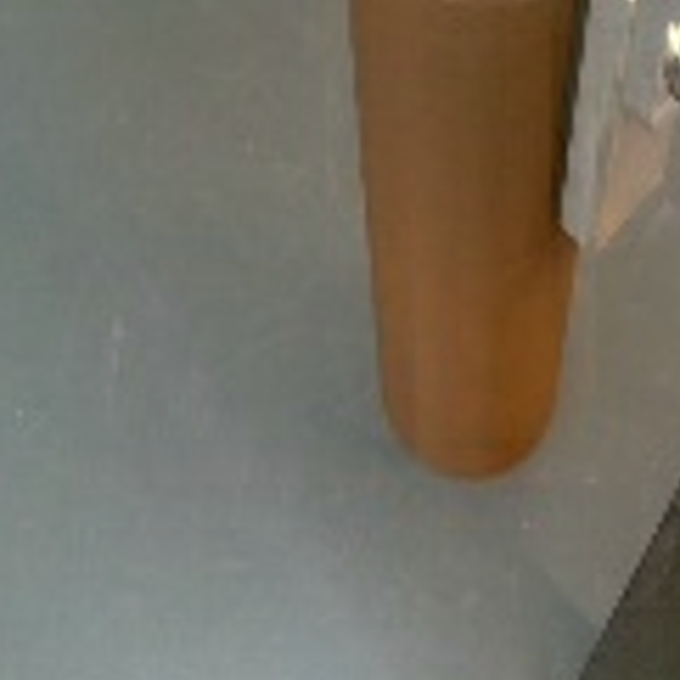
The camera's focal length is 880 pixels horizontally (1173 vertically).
Operator: Is pixel 458,536 at less than 3 inches from the camera? Yes or no?
Robot: no
Operator: I'd like to know the distance between pixel 306,278 and pixel 458,536.
Robot: 2.4 inches
Operator: How distant is pixel 407,36 from pixel 261,132?
Robot: 4.9 inches
Operator: depth of pixel 300,30
Robot: 10.0 inches
Operator: How distant is pixel 300,30 from pixel 92,480?
Robot: 4.4 inches
